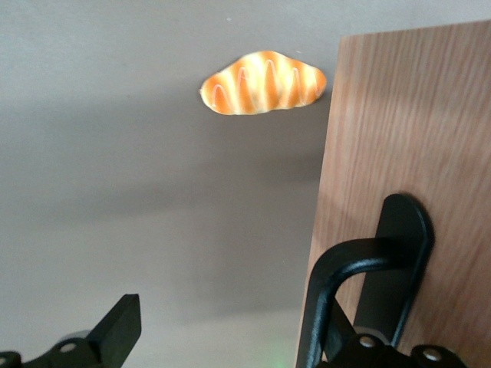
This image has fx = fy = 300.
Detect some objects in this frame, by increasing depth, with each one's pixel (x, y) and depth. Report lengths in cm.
- wooden board with black handle: [410, 110]; 12.0 cm
- toy bread loaf: [264, 81]; 30.0 cm

